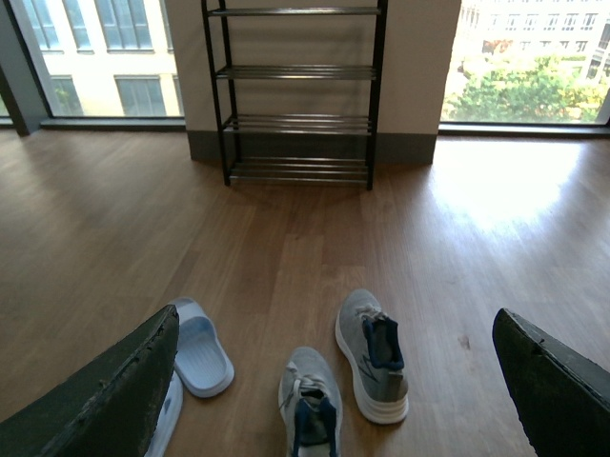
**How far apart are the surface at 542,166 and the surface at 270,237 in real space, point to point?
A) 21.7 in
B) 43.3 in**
B

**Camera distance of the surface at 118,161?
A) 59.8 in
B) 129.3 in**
A

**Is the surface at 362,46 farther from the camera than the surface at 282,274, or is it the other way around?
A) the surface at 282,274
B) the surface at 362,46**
B

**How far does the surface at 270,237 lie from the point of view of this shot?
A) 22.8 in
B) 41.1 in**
B

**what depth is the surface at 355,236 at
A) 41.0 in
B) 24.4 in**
A

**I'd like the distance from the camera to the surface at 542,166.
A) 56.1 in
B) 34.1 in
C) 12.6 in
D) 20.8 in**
A

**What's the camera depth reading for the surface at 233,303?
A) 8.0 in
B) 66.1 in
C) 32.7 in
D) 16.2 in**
C

